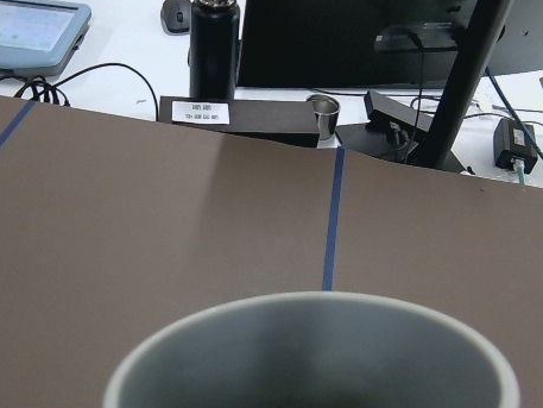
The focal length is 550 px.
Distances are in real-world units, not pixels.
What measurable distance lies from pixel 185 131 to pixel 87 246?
216 mm

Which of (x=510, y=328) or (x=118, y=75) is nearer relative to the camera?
(x=510, y=328)

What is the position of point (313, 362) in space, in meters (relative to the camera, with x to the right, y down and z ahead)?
(0.012, 0.046, 0.156)

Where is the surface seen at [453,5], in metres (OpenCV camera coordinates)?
(0.229, -0.250, 0.710)

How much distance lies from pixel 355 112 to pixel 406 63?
172 millimetres

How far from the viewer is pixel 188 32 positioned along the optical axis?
1088 mm

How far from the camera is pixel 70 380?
1.465 feet

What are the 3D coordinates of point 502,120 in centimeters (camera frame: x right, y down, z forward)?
(38.7, -13.9, 93.6)

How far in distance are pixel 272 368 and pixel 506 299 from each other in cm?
47.7

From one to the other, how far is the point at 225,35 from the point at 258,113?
11.6 cm

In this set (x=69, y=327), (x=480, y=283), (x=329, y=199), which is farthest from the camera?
(x=329, y=199)

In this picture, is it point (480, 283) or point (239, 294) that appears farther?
point (480, 283)

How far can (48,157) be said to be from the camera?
63.8cm

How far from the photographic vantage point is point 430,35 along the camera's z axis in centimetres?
73.6

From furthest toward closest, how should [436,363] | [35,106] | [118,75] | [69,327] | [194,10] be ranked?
[118,75], [194,10], [35,106], [69,327], [436,363]

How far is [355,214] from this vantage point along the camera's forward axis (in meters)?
0.627

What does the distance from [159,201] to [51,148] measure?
0.156 meters

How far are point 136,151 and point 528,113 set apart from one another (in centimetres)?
71.8

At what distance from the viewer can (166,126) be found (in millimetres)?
704

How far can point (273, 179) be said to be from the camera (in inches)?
25.82

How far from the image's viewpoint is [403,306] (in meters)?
0.148

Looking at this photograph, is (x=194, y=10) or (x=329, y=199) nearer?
(x=329, y=199)

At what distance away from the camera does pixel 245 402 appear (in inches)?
6.17
